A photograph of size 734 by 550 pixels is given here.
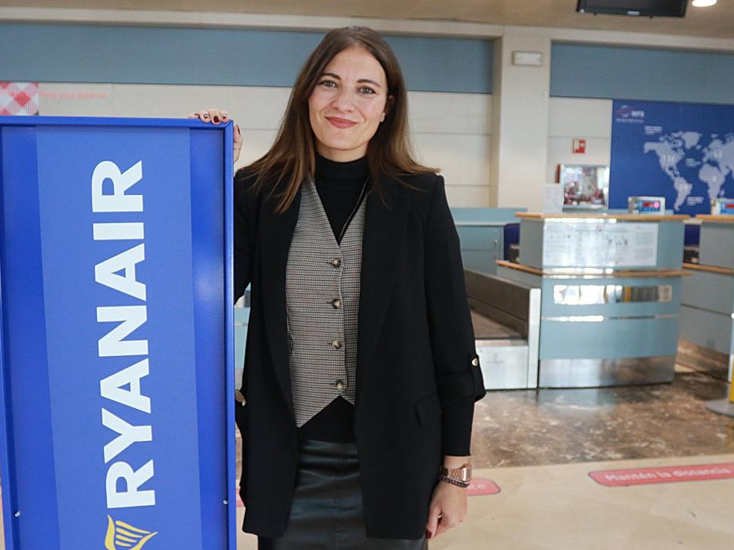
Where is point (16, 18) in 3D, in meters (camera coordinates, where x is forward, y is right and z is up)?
(7.11, -3.58, 2.63)

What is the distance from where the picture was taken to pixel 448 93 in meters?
8.28

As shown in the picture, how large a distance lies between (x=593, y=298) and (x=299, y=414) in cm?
393

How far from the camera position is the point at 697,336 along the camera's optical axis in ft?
18.1

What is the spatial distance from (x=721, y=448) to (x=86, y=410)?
3.52 m

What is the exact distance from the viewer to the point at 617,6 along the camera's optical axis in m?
4.56

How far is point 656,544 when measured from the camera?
102 inches

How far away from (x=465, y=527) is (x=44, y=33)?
692cm

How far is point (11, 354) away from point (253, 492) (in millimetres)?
461

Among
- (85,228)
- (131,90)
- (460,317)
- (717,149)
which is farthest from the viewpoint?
(717,149)

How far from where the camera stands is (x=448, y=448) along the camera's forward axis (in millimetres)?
1259

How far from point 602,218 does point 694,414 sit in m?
1.35

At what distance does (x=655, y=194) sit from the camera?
29.3 feet

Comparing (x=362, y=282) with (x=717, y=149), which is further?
(x=717, y=149)

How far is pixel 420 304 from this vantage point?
48.2 inches

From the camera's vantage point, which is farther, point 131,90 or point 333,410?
point 131,90

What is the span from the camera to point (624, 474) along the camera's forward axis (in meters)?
3.30

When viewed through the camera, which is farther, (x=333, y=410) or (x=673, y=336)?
(x=673, y=336)

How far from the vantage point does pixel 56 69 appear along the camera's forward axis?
7400 mm

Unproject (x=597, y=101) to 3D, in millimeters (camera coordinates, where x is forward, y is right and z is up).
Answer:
(8636, 2760, 2086)

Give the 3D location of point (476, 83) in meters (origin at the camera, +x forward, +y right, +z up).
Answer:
(8.33, 1.27, 2.23)

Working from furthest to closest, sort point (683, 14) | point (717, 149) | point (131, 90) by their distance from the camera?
point (717, 149), point (131, 90), point (683, 14)

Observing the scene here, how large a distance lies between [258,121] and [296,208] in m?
6.94
